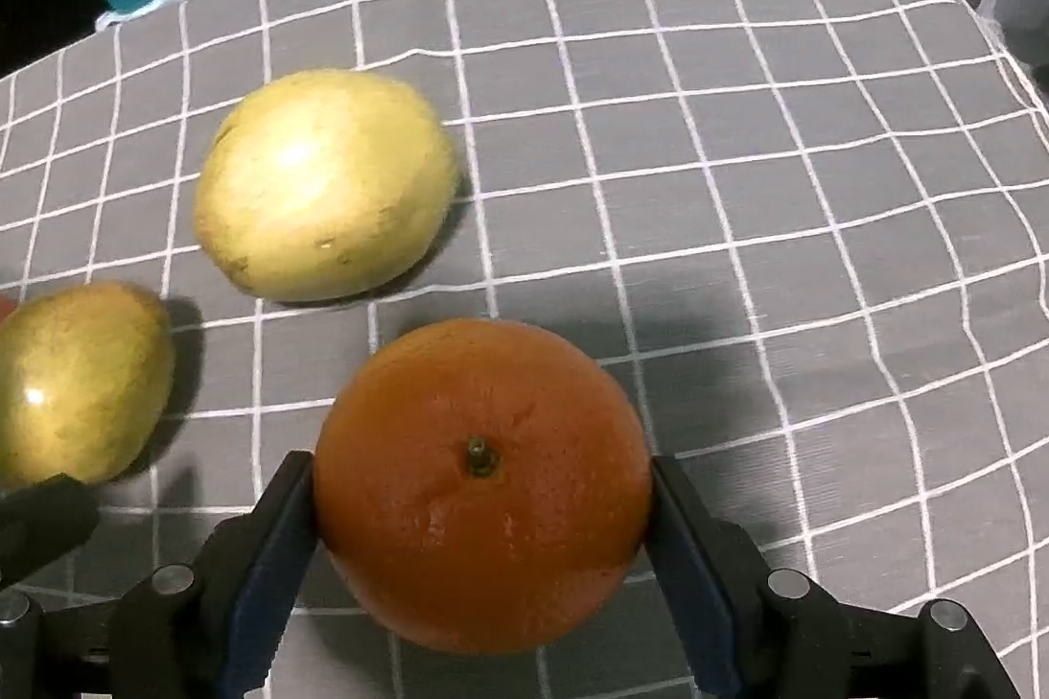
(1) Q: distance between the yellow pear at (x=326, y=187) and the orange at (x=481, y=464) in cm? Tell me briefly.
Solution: My estimate is 8.8 cm.
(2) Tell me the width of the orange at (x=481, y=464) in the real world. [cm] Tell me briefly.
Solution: The orange at (x=481, y=464): about 5.9 cm.
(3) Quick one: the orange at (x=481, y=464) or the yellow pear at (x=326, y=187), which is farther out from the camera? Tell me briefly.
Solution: It would be the yellow pear.
